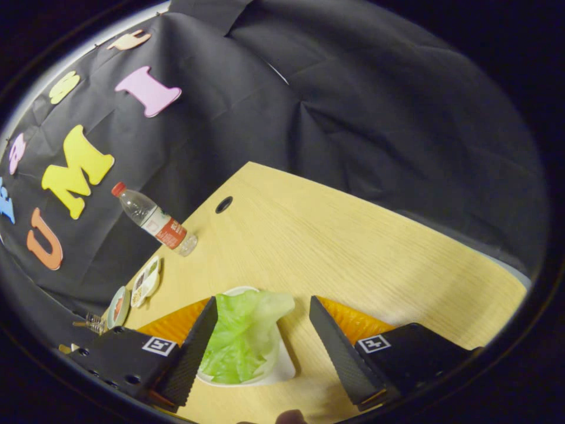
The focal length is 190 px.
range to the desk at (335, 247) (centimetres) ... 19.6
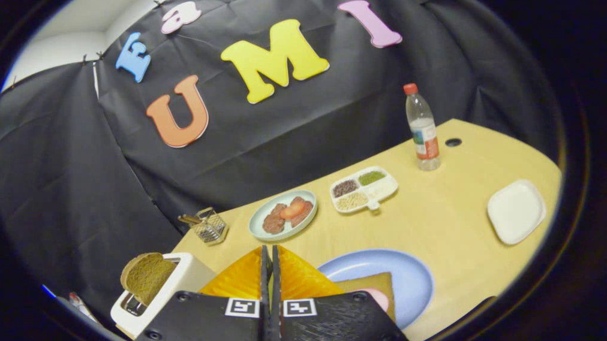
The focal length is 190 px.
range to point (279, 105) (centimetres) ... 69.8
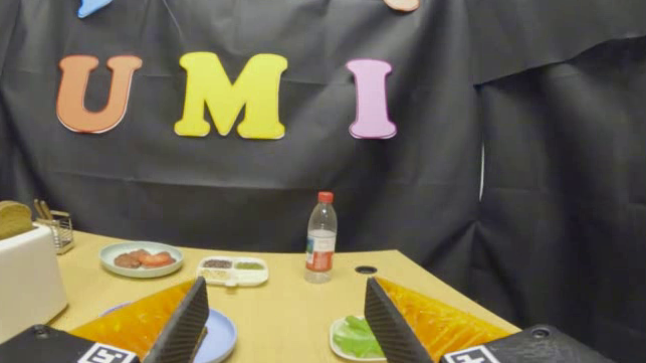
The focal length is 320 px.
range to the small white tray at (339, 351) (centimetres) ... 39.4
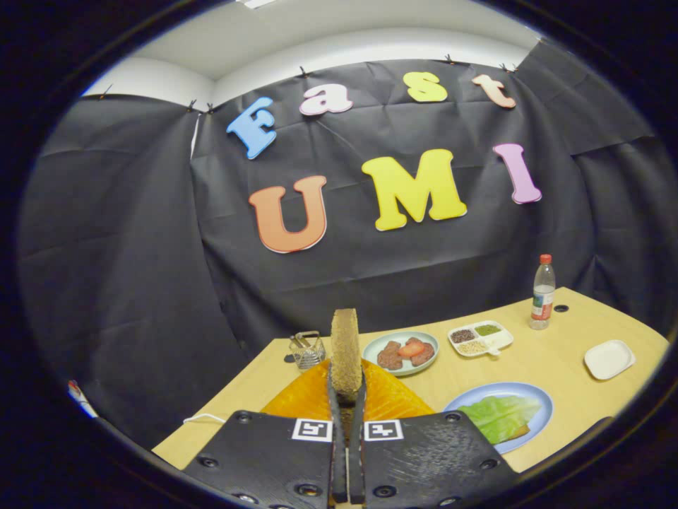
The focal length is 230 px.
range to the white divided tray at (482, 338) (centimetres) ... 46.8
